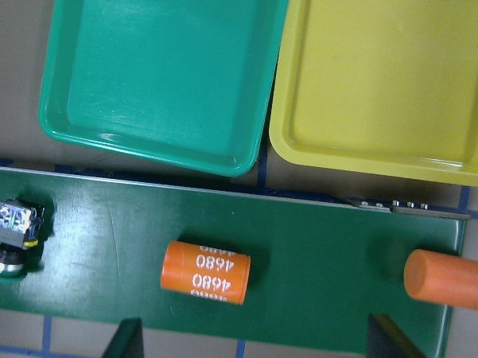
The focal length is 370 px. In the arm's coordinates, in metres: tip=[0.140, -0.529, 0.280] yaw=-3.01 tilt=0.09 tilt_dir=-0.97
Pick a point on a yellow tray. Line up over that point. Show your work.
Yellow tray: pixel (375, 97)
Where the gripper would land: (246, 240)
Offset right in the picture ≈ 0.148 m
Offset up in the picture ≈ 0.152 m
Picture right, in the arm's axes = (cos(yaw), sin(yaw)) = (cos(-3.01), sin(-3.01)) = (-0.991, -0.131)
Picture up, in the arm's axes = (-sin(yaw), cos(yaw)) = (0.131, -0.991)
Move = offset right * picture right + offset up * picture up = 0.148 * (-0.991, -0.131) + 0.152 * (0.131, -0.991) = (-0.127, -0.170) m
Target = tip + move = (0.140, -0.529) + (-0.127, -0.170) = (0.013, -0.699) m
Distance to move = sqrt((-0.127)^2 + (-0.170)^2) = 0.212 m
Lined up already (within 0.02 m)? 0.212 >= 0.02, so no
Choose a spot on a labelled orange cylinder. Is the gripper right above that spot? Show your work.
Labelled orange cylinder: pixel (200, 270)
Where the gripper would land: (246, 240)
Offset right in the picture ≈ -0.044 m
Offset up in the picture ≈ -0.023 m
Picture right, in the arm's axes = (cos(yaw), sin(yaw)) = (cos(-3.01), sin(-3.01)) = (-0.991, -0.131)
Picture up, in the arm's axes = (-sin(yaw), cos(yaw)) = (0.131, -0.991)
Move = offset right * picture right + offset up * picture up = -0.044 * (-0.991, -0.131) + (-0.023) * (0.131, -0.991) = (0.041, 0.029) m
Target = tip + move = (0.140, -0.529) + (0.041, 0.029) = (0.181, -0.500) m
Distance to move = sqrt(0.041^2 + 0.029^2) = 0.050 m
Lined up (within 0.02 m)? 0.050 >= 0.02, so no
